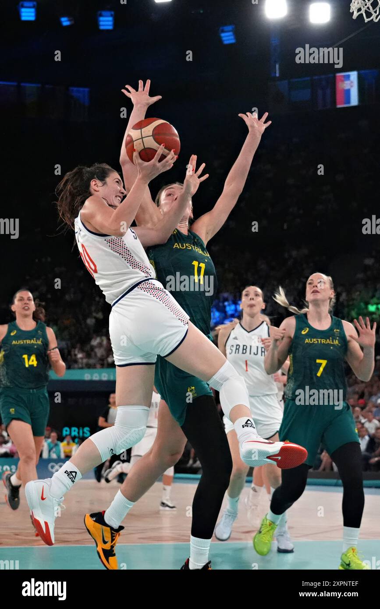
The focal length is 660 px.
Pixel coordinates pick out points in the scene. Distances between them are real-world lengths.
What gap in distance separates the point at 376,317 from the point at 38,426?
10.5 metres

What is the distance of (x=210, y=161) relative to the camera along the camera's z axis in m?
17.4

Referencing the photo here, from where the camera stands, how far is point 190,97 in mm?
17391

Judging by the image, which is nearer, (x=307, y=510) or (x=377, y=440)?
(x=307, y=510)

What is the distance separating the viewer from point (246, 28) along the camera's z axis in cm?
1565

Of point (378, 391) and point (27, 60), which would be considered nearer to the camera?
point (378, 391)

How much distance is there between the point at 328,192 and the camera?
17109mm

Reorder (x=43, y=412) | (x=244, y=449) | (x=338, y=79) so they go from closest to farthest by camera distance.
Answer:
(x=244, y=449), (x=43, y=412), (x=338, y=79)

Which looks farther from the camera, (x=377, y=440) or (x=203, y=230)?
(x=377, y=440)

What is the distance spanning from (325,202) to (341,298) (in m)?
3.00

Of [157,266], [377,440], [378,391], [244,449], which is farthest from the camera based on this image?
[378,391]

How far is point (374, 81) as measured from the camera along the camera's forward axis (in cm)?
1627

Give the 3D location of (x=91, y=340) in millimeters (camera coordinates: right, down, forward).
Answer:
(-2406, 886, 16266)

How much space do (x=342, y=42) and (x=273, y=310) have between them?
6.27 meters

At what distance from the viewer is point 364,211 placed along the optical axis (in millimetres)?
16641

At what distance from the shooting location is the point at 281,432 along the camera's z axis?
205 inches

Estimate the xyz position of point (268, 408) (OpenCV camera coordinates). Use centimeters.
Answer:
(81, 108, 689)

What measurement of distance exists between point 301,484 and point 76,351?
38.7 ft

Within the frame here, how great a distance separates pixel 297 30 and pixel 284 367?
1094cm

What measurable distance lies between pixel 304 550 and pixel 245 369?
208cm

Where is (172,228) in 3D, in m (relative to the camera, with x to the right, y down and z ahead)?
(-0.11, -0.49, 4.25)

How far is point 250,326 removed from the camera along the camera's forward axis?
7.02m
